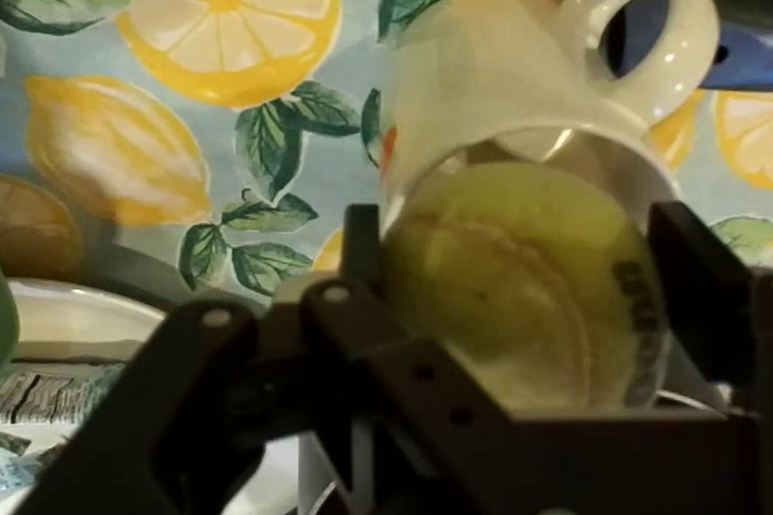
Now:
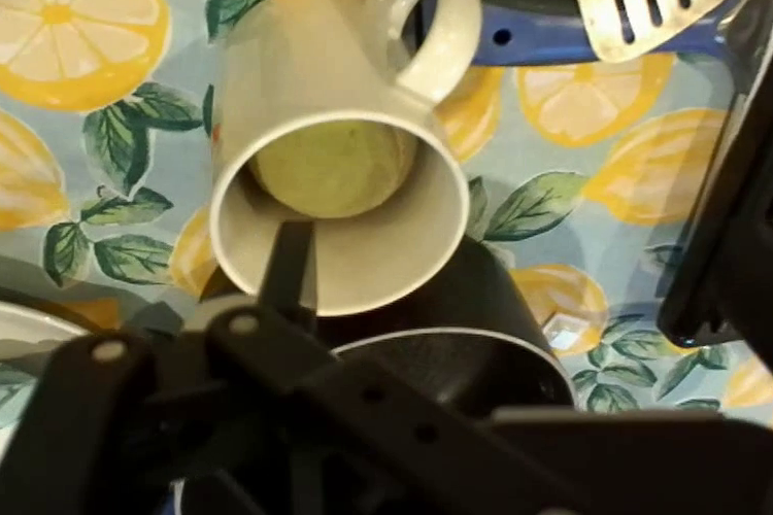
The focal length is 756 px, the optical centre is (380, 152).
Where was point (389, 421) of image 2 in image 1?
on the gripper
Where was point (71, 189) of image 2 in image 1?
[216, 189]
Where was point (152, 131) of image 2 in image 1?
[305, 134]
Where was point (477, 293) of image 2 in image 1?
hidden
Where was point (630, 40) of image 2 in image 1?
out of view
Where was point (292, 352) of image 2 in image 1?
on the gripper
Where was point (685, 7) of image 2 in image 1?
out of view
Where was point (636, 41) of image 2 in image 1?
out of view
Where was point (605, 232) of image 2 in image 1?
out of view
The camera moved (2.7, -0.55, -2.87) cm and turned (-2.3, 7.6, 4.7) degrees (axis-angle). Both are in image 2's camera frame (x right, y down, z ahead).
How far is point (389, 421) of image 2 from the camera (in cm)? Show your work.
Match in image 1: it moves with the camera, so can't triangulate
Depth ≈ 8.7 cm
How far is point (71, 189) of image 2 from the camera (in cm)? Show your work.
Match in image 1: (216, 189)
Lens distortion: small
Corrected for the turn = (216, 189) rotated by (2.3, -7.6, -4.7) degrees = (110, 177)
Disparity in x = 110 − 71 = 39 px
Pixels from centre = 110 − 380 = -270 px
Depth = (focal length × move right − pixels from centre × move ahead) ÷ disparity = (756 × 2.7 − (-270) × (-2.87)) ÷ 39 = (2041.2 − 774.9) ÷ 39 = 1266.3 ÷ 39 = 32.5 cm
